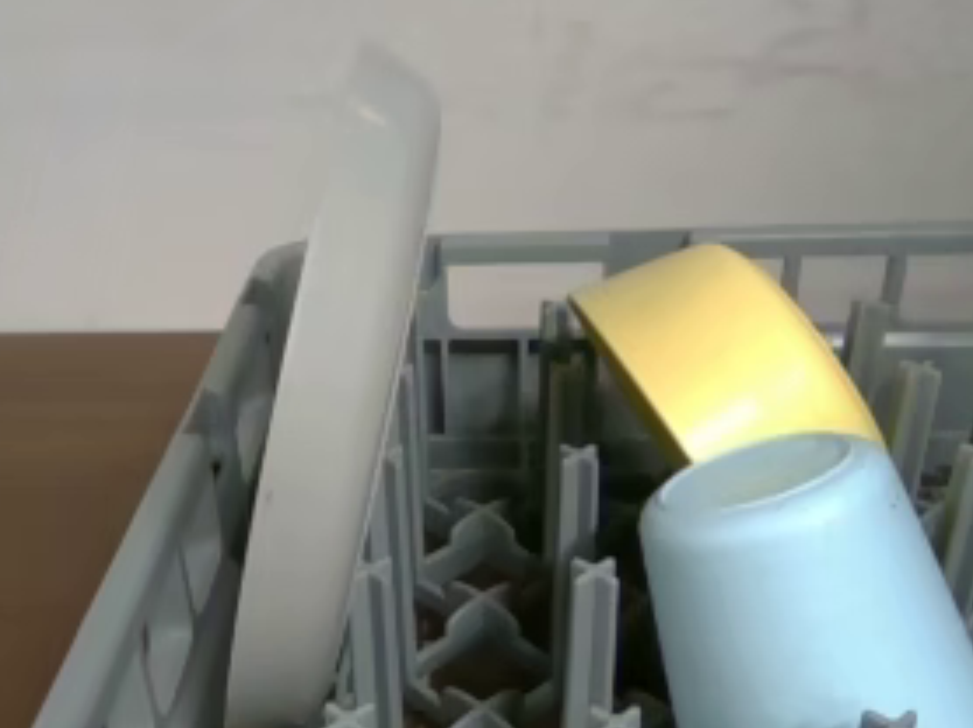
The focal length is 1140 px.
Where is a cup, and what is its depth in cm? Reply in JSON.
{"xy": [810, 621], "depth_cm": 24.7}
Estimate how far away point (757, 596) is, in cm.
25.0
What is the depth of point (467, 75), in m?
0.564
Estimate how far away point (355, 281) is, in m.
0.216
